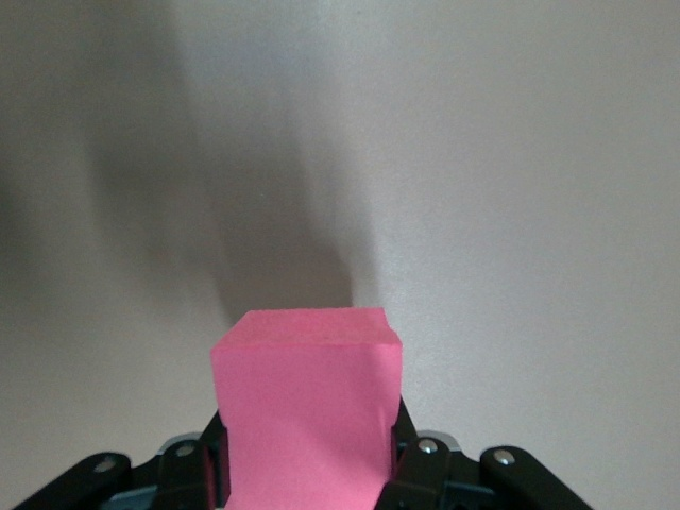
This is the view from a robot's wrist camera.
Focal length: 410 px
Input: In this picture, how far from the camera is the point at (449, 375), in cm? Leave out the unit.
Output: 23.9
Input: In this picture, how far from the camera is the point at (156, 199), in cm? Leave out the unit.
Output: 22.2
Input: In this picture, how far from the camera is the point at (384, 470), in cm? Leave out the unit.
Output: 12.4
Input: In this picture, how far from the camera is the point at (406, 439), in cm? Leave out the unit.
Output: 12.1
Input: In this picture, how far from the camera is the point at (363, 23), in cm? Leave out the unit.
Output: 22.0
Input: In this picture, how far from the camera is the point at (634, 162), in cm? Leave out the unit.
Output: 23.5
